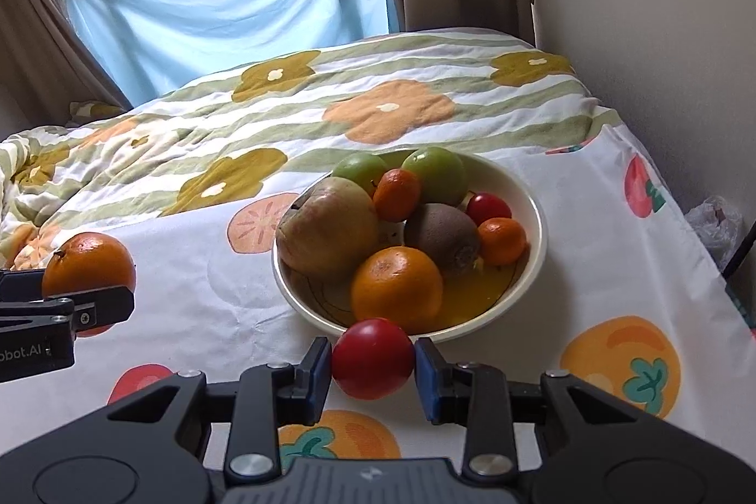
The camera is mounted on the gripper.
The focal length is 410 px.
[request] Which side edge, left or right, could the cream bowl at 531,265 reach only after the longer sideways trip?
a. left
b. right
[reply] a
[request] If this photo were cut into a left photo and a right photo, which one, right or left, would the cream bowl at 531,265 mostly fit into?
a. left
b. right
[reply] b
